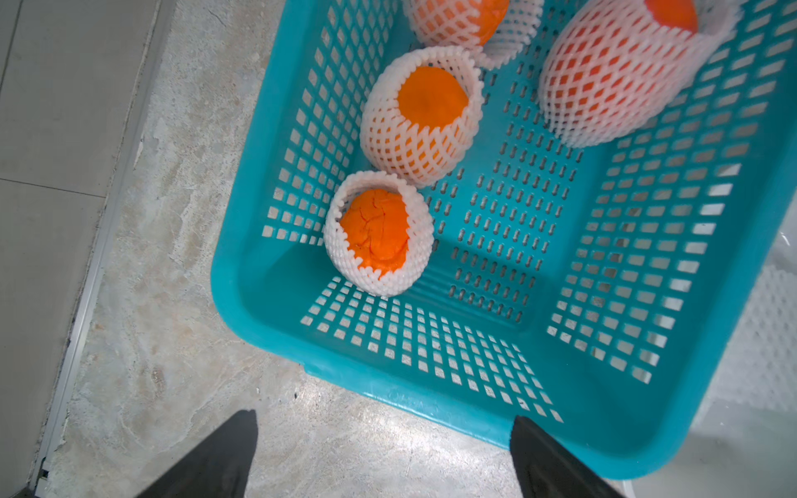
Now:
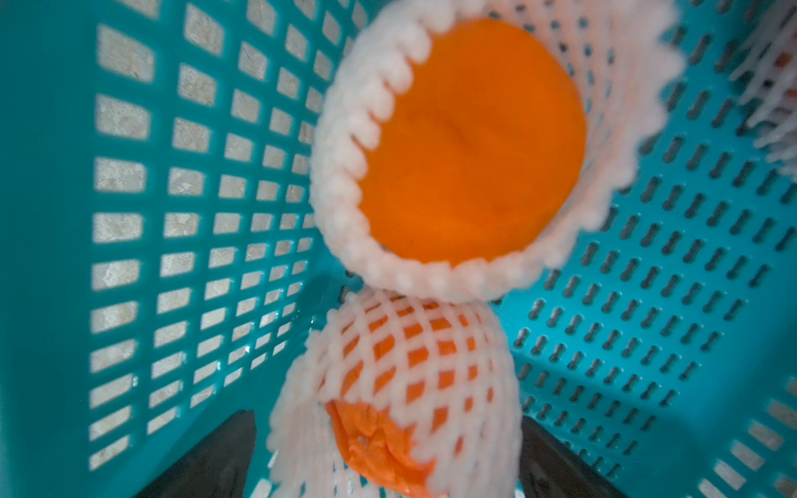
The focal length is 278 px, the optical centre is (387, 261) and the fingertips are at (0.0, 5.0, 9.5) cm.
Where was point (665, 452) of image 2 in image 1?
[542, 298]
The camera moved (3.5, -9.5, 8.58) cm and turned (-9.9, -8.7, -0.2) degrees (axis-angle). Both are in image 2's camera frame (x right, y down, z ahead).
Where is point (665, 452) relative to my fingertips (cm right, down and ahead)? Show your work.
Same point in image 1: (542, 298)
Lens distortion: small
Corrected for the turn = (542, 298) rotated by (9.9, 8.7, 0.2) degrees = (601, 252)
Disparity in y = 252 - 452 = -200 px
Pixels from centre = 252 - 261 = -9 px
Depth = (focal length * move down - pixels from centre * move ahead) / disparity = (278 * (-9.5) - (-9) * 8.58) / (-200) = (-2641 - (-77.22)) / (-200) = -2563.78 / (-200) = 12.8 cm
Right of the camera ~ 12.9 cm
Down from the camera ~ 8.3 cm
From the fingertips = (right, down, depth) - fingertips = (12.9, 8.3, 12.8) - (0.0, 5.0, 9.5) = (12.9, 3.3, 3.3) cm
Would closing now pinch that exact spot? no
